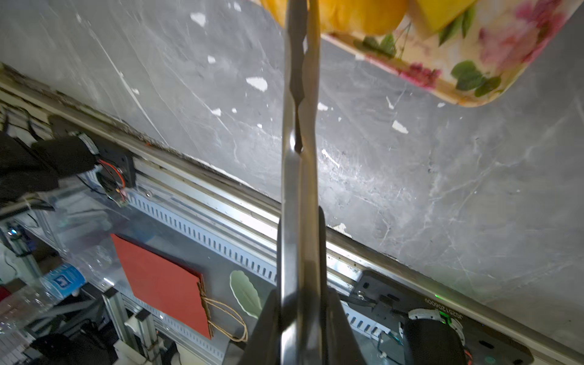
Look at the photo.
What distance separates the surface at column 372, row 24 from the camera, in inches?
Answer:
5.2
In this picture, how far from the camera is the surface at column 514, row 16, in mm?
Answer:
144
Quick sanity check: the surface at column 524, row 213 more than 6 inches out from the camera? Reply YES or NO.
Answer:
YES
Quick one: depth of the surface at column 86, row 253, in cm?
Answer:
58.9
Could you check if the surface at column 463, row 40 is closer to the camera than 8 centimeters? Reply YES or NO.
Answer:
NO
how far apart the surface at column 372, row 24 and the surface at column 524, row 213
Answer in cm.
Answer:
21.3
